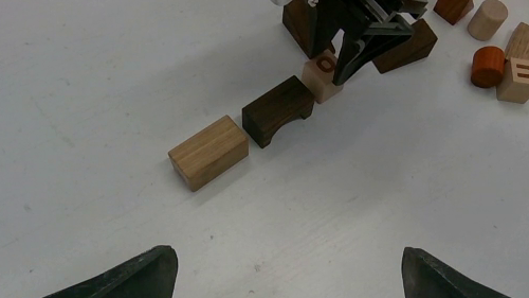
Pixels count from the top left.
<question>Which half of the photo could be discarded by mistake without losing the tan cylinder near <490, 17>, right or left?</question>
<answer>left</answer>
<question>If this photo were cut into a left photo and a right photo, which one, right or left, would the tan cylinder near <490, 17> mostly be missing from?</question>
<answer>left</answer>
